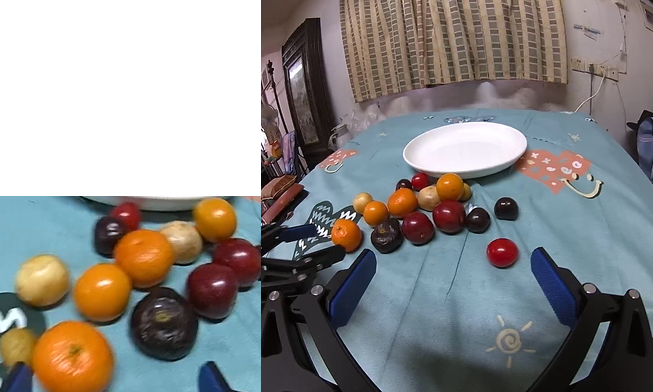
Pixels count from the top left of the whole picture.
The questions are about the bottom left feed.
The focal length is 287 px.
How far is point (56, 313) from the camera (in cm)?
19.9
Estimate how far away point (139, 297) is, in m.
0.211
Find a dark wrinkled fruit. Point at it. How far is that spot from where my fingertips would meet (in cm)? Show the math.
Where the fingertips would meet: at (113, 365), depth ≈ 13.1 cm
Dark wrinkled fruit: at (163, 323), depth ≈ 17.5 cm
Forward = object depth - fingertip depth = 17.5 - 13.1 = 4.4 cm
Right of the fingertips ≈ 3.1 cm
Down from the fingertips ≈ -1.4 cm
Total distance = √(forward² + right² + down²) = √(4.4² + 3.1² + (-1.4)²) = 5.6 cm
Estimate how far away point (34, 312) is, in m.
0.200
